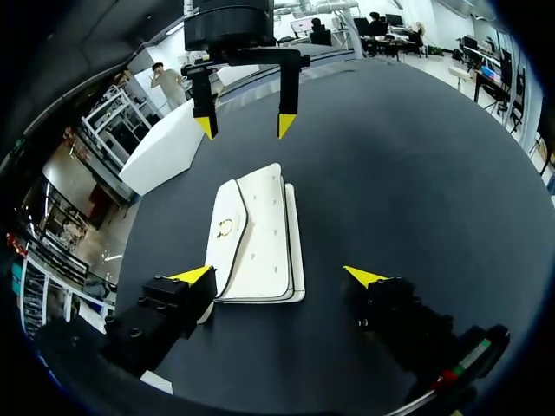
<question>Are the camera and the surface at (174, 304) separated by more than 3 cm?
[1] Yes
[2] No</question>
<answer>[1]</answer>
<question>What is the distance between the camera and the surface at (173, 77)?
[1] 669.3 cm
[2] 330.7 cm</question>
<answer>[2]</answer>
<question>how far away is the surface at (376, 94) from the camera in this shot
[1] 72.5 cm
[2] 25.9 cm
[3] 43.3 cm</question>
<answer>[3]</answer>
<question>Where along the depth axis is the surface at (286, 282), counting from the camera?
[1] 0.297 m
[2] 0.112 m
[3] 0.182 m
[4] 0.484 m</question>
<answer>[3]</answer>
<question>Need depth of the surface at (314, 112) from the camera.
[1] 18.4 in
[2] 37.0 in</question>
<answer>[1]</answer>
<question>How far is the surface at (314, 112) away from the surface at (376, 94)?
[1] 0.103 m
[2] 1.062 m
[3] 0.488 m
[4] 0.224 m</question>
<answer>[4]</answer>
